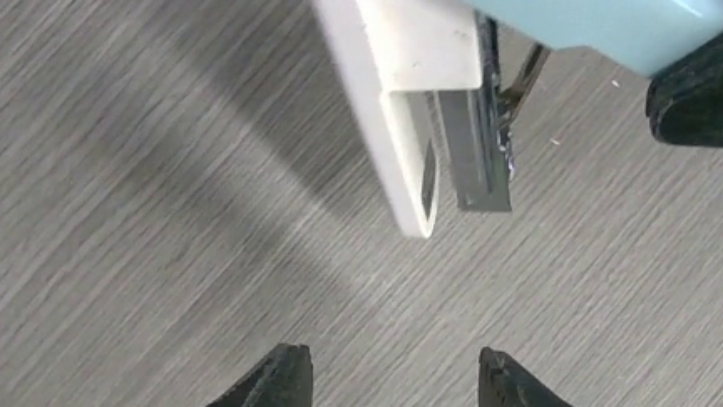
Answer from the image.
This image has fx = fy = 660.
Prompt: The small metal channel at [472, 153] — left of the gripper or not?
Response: no

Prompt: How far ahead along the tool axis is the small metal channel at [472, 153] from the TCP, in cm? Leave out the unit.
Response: 3.4

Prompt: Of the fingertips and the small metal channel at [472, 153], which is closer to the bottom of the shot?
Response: the fingertips

